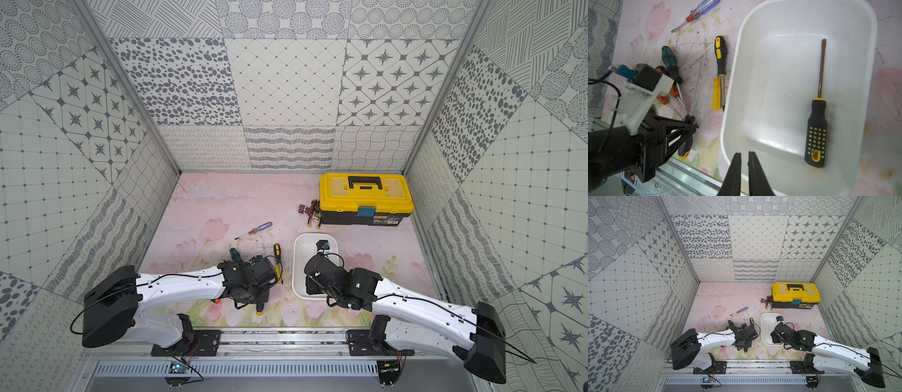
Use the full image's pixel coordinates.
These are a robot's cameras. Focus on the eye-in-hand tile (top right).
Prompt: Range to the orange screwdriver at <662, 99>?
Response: Around 0.302 metres.

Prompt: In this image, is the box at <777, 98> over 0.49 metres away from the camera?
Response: Nope.

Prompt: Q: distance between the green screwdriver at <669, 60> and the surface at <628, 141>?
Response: Around 0.203 metres.

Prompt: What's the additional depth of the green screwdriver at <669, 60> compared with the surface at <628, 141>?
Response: Around 0.139 metres.

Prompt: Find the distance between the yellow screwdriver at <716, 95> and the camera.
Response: Around 0.241 metres.

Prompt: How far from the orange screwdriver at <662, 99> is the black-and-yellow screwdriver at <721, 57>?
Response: Around 0.202 metres.

